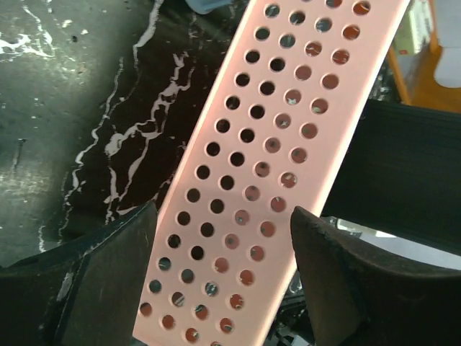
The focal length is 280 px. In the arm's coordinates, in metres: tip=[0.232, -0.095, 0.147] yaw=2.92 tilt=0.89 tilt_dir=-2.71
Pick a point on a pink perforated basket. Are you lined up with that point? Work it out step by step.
Pink perforated basket: pixel (264, 154)
Going straight down, the gripper lands at: (113, 155)
Offset right in the image ~ 0.048 m
Offset up in the image ~ 0.018 m
Image right, in the arm's axes = (cos(yaw), sin(yaw)) = (cos(2.92), sin(2.92)) = (-0.976, 0.220)
Image up, in the arm's axes = (-sin(yaw), cos(yaw)) = (-0.220, -0.976)
Move = offset right * image right + offset up * image up = 0.048 * (-0.976, 0.220) + 0.018 * (-0.220, -0.976) = (-0.051, -0.007) m
Target = tip + move = (0.232, -0.095) + (-0.051, -0.007) = (0.181, -0.102) m
Distance to move = sqrt((-0.051)**2 + (-0.007)**2) = 0.051 m
Lined up (within 0.02 m)? 0.051 >= 0.02, so no
